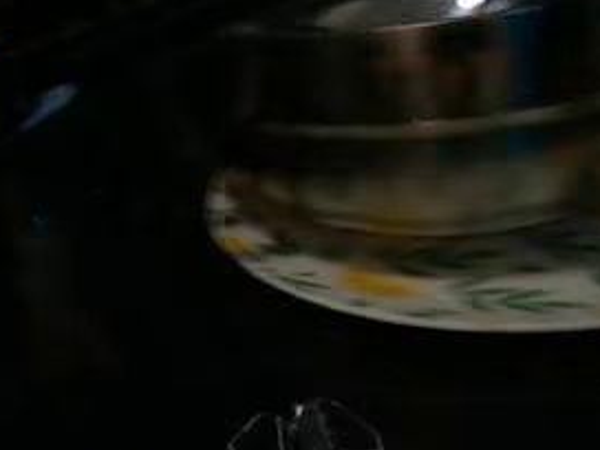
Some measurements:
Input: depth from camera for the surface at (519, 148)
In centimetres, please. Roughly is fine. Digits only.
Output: 24
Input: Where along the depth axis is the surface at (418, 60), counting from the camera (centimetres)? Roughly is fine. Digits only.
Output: 22
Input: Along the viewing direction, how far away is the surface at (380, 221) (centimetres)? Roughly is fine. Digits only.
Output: 26
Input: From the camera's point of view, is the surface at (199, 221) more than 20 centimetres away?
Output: yes
